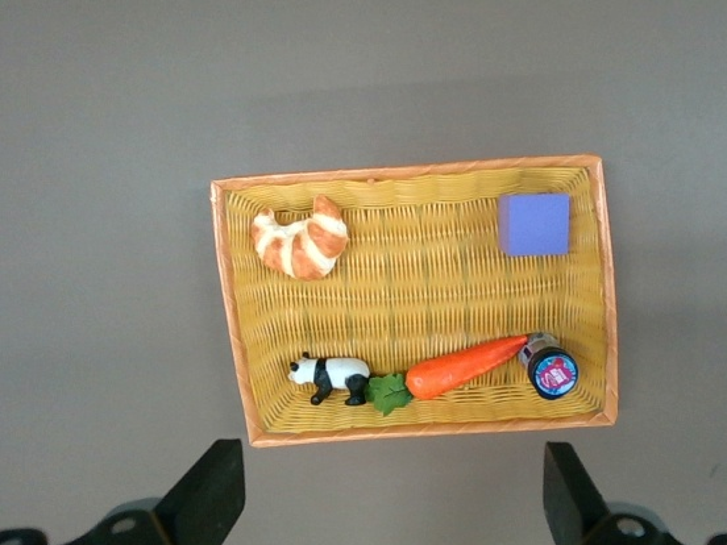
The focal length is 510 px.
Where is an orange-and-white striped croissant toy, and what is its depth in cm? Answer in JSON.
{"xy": [303, 248], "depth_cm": 52.8}
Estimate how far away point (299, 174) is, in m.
0.509
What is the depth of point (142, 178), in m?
0.570
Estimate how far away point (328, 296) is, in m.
0.582
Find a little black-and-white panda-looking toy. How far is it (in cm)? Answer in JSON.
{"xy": [347, 373], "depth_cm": 56.2}
